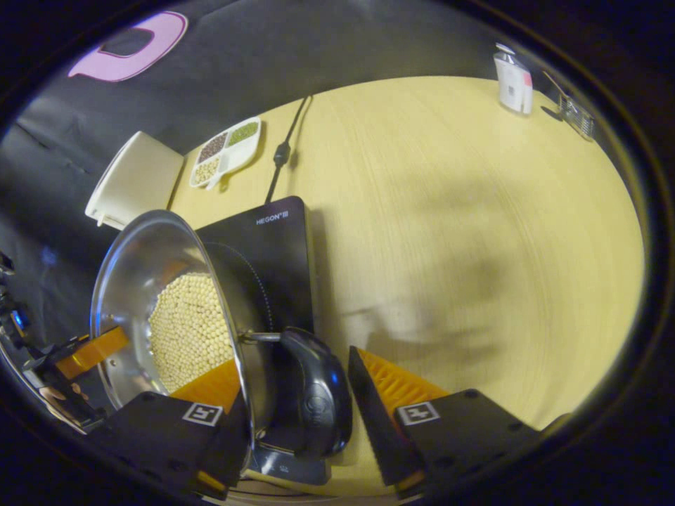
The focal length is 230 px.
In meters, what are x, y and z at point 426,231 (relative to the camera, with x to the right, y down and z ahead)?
(0.087, -0.024, 0.207)

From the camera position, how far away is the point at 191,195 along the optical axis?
34.2 cm

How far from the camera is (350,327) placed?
20.1 centimetres

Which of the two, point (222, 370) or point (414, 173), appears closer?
point (222, 370)

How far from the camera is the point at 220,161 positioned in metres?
0.318

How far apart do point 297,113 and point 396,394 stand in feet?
1.384

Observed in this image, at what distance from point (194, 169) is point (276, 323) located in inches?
14.83

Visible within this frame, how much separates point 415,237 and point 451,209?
5.3 centimetres

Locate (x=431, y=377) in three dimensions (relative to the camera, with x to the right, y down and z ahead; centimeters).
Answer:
(8.9, 12.4, 16.1)

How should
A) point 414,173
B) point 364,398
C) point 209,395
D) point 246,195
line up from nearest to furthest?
point 209,395 → point 364,398 → point 414,173 → point 246,195

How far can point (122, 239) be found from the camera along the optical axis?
161mm

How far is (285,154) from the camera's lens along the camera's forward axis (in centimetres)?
26.0

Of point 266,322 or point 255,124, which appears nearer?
point 266,322

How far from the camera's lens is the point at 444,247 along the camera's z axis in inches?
7.76

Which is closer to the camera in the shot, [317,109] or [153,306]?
[153,306]

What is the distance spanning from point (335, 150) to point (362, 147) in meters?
0.037

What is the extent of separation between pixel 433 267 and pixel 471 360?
0.106 meters

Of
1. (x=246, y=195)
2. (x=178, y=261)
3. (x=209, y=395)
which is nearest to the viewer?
(x=209, y=395)

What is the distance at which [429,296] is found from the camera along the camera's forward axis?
188 mm

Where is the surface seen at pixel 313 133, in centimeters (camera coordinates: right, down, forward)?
(-3.1, -20.9, 30.0)

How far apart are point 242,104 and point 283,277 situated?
1.386 feet

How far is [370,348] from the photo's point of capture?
0.618 feet

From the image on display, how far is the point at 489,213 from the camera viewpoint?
0.191m
